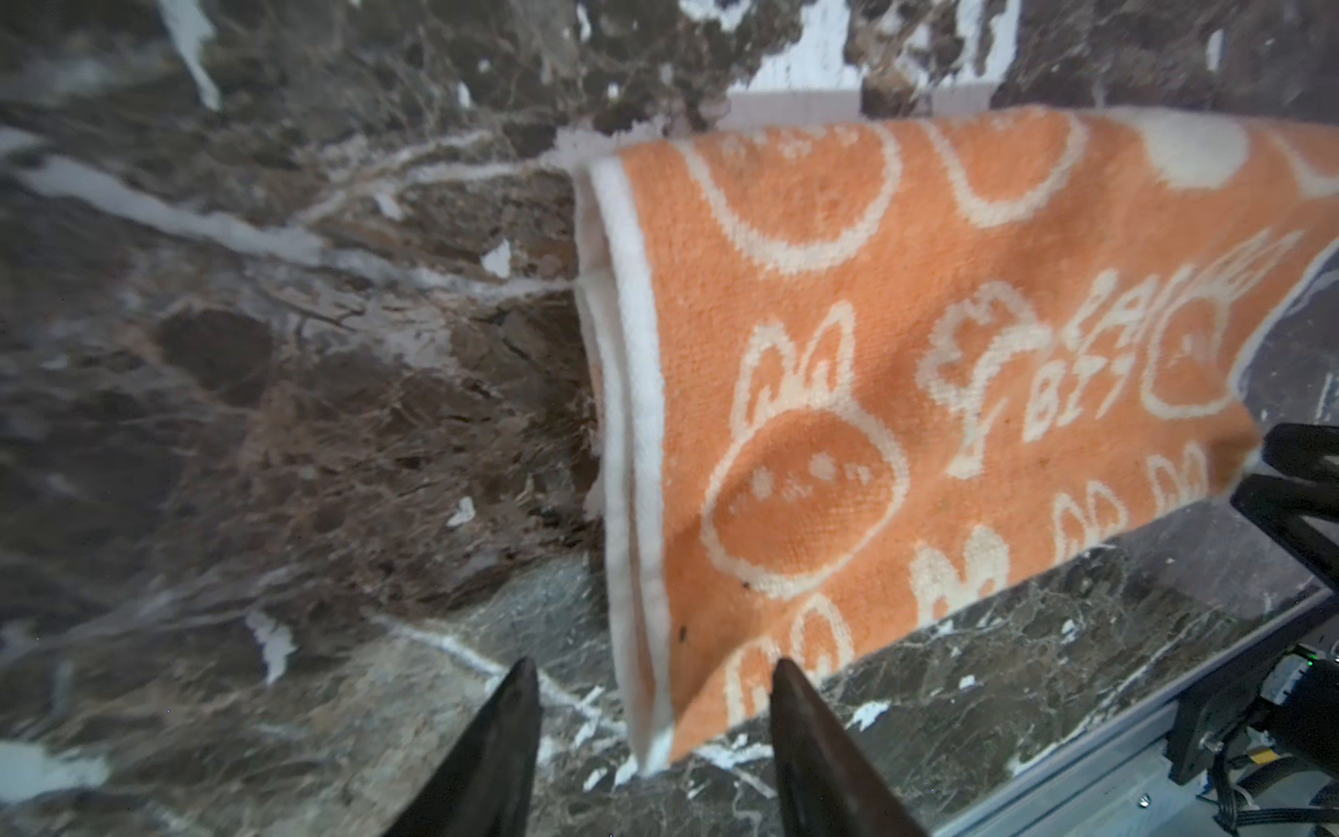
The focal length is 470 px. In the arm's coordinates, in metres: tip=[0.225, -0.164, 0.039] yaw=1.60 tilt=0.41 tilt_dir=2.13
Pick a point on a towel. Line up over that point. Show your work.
Towel: pixel (927, 329)
Where the gripper would land: (630, 652)
Offset right in the image: about 0.076 m
Offset up in the image: about 0.063 m
Image right, in the arm's axes = (cos(yaw), sin(yaw)) = (cos(1.60), sin(1.60)) = (-0.029, 1.000)
Image up, in the arm's axes = (-sin(yaw), cos(yaw)) = (-1.000, -0.029)
Move = offset right * image right + offset up * image up = 0.076 * (-0.029, 1.000) + 0.063 * (-1.000, -0.029) = (-0.065, 0.074) m
Target = tip + move = (0.225, -0.164) + (-0.065, 0.074) = (0.160, -0.090) m
Length of the move = sqrt((-0.065)^2 + 0.074^2) = 0.098 m
Lined up before the move (within 0.02 m)? 0.098 >= 0.02, so no
